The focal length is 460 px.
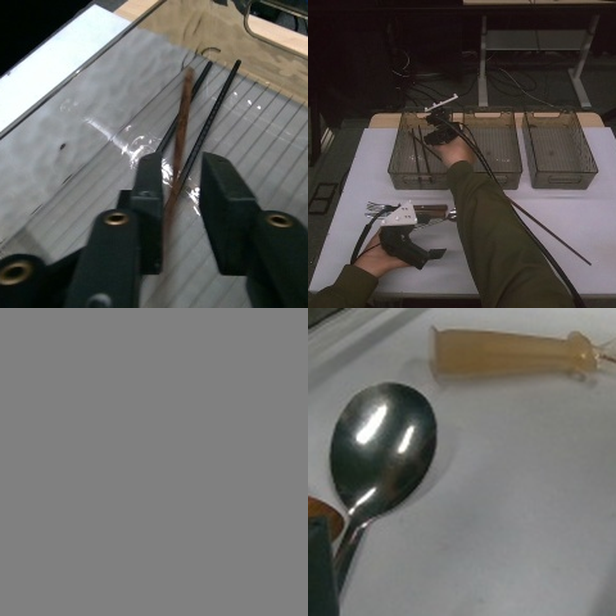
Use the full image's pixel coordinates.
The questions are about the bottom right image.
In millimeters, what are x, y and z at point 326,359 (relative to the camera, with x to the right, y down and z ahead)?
(-60, -45, 218)

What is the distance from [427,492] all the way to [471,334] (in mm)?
82

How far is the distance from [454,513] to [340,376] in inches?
3.47

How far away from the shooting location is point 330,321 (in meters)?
0.238

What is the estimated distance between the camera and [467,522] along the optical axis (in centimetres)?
16.1

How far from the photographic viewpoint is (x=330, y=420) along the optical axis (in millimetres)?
191

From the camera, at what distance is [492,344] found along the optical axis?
212mm

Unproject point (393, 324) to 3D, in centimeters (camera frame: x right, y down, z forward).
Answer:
(-3.3, -6.9, 24.3)

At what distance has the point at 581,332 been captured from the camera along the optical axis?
0.838ft

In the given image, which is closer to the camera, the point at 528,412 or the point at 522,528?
the point at 522,528

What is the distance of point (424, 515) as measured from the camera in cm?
16.2

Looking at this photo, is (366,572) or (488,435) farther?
(488,435)

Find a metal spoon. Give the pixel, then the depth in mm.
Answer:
(382,446), 165 mm

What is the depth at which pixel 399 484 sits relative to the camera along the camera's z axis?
0.533ft

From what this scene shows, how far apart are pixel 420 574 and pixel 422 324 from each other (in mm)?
146

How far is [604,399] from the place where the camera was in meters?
0.216

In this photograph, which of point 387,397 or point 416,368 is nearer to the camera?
point 387,397

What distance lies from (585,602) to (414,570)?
5.6 cm

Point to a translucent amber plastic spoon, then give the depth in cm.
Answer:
(553, 349), 22.1 cm
